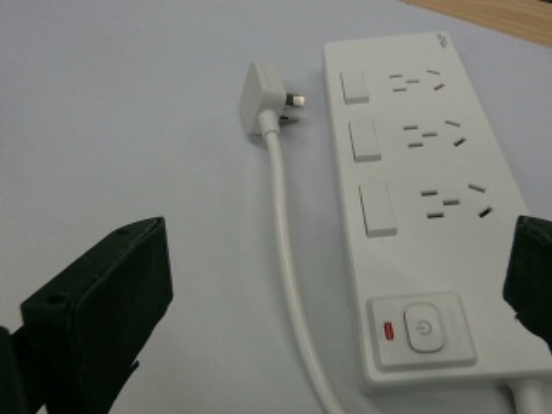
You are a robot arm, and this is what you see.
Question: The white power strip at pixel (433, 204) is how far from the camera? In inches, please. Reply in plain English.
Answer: The distance from the camera to the white power strip at pixel (433, 204) is 7.1 in.

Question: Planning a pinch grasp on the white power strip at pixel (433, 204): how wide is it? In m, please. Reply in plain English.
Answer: To grasp the white power strip at pixel (433, 204), the gripper must open about 0.086 m.

